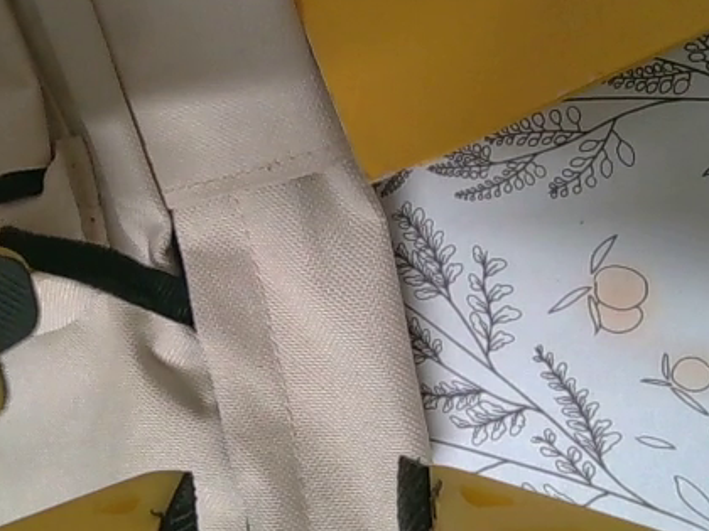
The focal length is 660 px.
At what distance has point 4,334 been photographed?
121 mm

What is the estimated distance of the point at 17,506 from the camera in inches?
7.65

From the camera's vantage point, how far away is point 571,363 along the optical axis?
0.14m

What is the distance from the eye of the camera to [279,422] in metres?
0.15

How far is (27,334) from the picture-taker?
0.12m

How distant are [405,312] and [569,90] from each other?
6.2 cm

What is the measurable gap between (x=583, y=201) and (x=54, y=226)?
4.45 inches

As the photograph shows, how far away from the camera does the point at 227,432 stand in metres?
0.15

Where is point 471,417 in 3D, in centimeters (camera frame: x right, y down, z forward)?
(2.5, 3.3, 14.9)

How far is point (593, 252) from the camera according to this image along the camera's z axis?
0.431 feet

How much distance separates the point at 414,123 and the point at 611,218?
0.142ft

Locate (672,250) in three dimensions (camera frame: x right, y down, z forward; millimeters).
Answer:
(58, -3, 126)

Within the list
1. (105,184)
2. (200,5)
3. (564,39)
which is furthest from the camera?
(105,184)

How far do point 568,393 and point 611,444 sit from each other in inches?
0.51

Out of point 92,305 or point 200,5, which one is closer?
point 200,5

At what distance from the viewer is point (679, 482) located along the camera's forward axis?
5.32 inches

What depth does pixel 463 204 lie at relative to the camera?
0.455 feet

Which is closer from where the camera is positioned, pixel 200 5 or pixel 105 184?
pixel 200 5

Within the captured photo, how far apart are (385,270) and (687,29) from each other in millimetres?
71

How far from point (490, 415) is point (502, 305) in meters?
0.03

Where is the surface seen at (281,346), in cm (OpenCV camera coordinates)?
(-1.7, 1.9, 15.2)

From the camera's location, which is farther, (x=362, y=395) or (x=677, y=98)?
(x=362, y=395)

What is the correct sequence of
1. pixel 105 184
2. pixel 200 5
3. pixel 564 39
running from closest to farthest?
pixel 564 39 → pixel 200 5 → pixel 105 184
